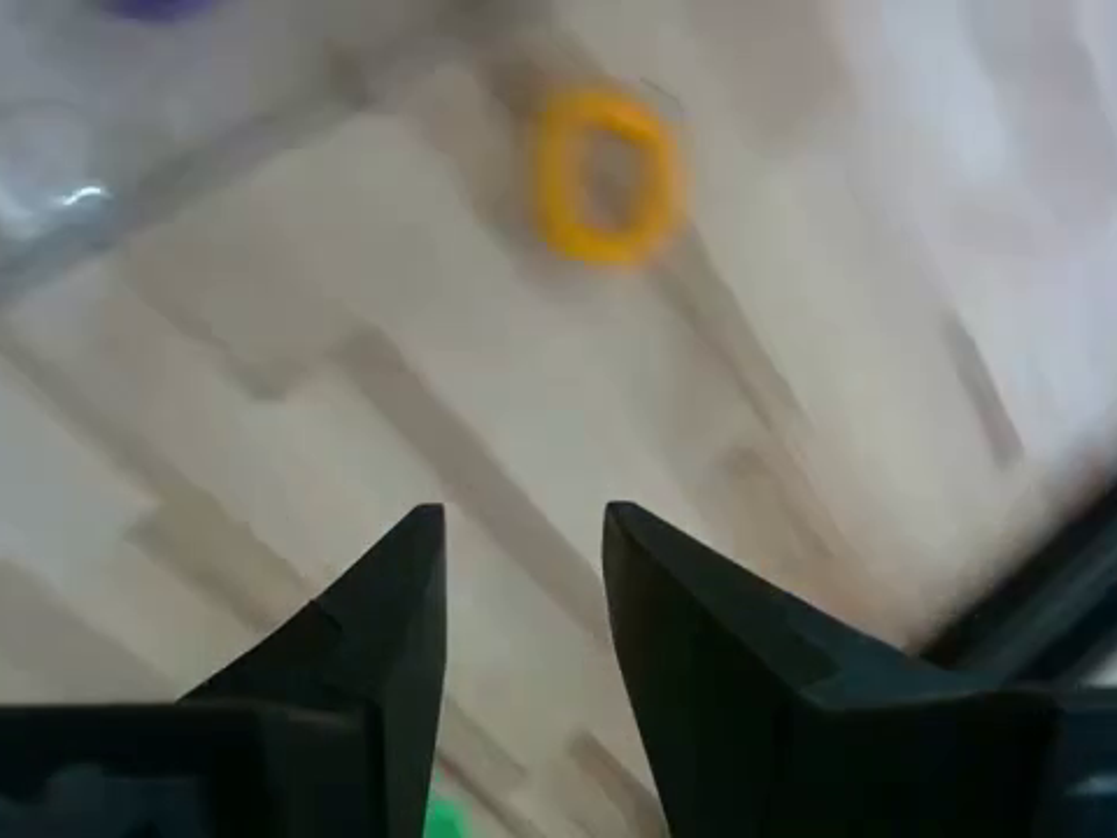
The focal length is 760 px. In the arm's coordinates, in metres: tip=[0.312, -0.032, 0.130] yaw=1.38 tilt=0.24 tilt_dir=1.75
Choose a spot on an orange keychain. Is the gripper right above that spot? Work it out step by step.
Orange keychain: pixel (582, 112)
Going straight down, the gripper lands at: (405, 353)
Offset right in the image ≈ 0.057 m
Offset up in the image ≈ 0.074 m
Image right, in the arm's axes = (cos(yaw), sin(yaw)) = (cos(1.38), sin(1.38)) = (0.190, 0.982)
Image up, in the arm's axes = (-sin(yaw), cos(yaw)) = (-0.982, 0.190)
Move = offset right * image right + offset up * image up = 0.057 * (0.190, 0.982) + 0.074 * (-0.982, 0.190) = (-0.062, 0.070) m
Goal = tip + move = (0.312, -0.032) + (-0.062, 0.070) = (0.250, 0.038) m
Distance to move = sqrt((-0.062)^2 + 0.070^2) = 0.094 m
Lined up (within 0.02 m)? 0.094 >= 0.02, so no
